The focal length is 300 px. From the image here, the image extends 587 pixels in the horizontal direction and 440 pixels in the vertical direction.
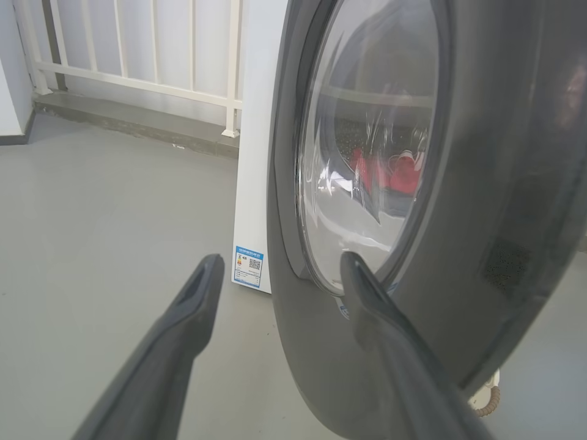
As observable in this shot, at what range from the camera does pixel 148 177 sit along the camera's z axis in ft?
3.771

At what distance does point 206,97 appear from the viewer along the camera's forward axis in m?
1.373

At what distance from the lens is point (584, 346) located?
74.2cm

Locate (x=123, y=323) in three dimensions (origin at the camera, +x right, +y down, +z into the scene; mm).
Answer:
(-361, 221, 619)

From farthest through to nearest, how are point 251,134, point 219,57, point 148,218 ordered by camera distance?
point 219,57
point 148,218
point 251,134

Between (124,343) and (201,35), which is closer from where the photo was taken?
(124,343)

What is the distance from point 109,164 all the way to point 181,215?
510 millimetres

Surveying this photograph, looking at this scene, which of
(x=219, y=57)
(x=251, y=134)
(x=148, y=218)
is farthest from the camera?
(x=219, y=57)

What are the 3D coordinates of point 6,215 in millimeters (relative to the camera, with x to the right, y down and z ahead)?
(-884, -13, 852)

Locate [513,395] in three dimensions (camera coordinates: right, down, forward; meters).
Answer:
(0.448, 0.358, 0.615)

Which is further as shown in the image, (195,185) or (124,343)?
(195,185)

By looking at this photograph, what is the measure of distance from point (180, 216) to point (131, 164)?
0.470 m

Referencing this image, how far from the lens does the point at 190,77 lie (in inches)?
53.46

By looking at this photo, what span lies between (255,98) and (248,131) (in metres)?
0.058

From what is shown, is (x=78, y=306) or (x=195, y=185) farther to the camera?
(x=195, y=185)

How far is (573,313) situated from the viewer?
0.839 meters

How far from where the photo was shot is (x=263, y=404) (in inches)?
20.98

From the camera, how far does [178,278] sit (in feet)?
2.437

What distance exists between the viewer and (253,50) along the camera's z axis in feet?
1.499

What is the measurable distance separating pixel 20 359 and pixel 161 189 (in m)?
0.674

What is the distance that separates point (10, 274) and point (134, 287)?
30.5 cm

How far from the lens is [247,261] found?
690 millimetres

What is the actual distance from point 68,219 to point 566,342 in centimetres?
141.2
